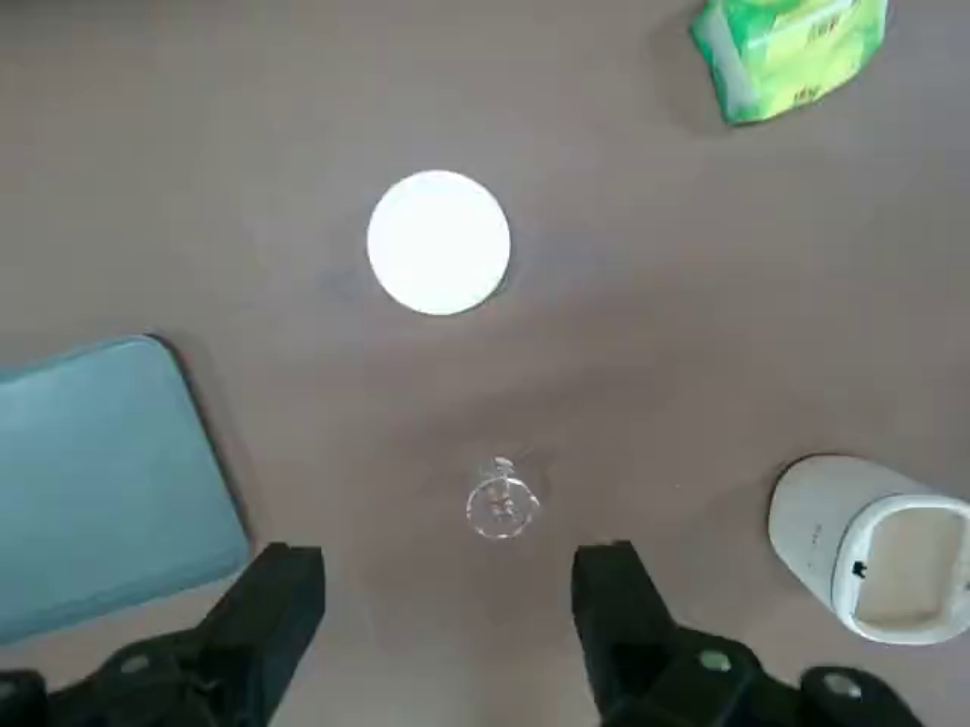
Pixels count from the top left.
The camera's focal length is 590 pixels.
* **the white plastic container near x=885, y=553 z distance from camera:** 51.3cm
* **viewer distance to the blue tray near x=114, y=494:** 54.8cm
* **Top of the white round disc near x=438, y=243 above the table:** 4.3cm
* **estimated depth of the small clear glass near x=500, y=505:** 59.0cm
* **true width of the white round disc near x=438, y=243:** 12.1cm
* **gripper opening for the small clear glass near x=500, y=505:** 7.2cm
